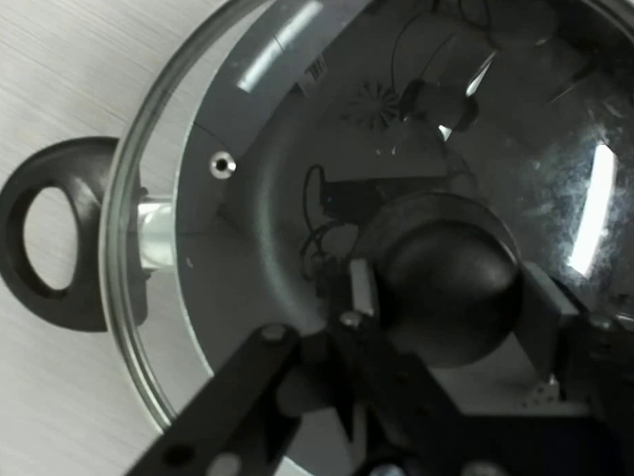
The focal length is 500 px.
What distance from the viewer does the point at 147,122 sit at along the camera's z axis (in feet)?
0.696

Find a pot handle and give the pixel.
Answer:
(90, 242)

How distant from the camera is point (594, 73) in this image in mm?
200

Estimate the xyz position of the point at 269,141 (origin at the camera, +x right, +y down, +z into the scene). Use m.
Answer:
(-0.020, -0.040, 0.212)

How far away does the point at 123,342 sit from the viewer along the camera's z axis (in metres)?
0.220

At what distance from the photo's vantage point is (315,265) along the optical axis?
218 millimetres

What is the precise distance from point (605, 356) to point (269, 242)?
14.3 centimetres

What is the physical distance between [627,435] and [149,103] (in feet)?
0.644

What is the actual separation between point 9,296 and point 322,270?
0.236 meters

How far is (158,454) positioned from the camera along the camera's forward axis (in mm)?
86

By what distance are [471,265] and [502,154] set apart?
74 mm

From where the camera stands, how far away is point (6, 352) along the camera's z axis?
346 millimetres

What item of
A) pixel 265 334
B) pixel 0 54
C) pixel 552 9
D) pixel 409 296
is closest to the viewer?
pixel 265 334

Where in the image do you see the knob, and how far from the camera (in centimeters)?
(447, 283), 15.3 centimeters

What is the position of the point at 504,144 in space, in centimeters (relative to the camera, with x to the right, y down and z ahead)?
(7.8, -3.9, 20.5)

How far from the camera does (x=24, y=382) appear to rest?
1.141ft

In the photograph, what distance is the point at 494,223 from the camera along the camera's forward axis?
165 mm

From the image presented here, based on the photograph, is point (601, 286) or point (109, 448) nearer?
point (601, 286)

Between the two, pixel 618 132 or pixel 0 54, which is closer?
pixel 618 132
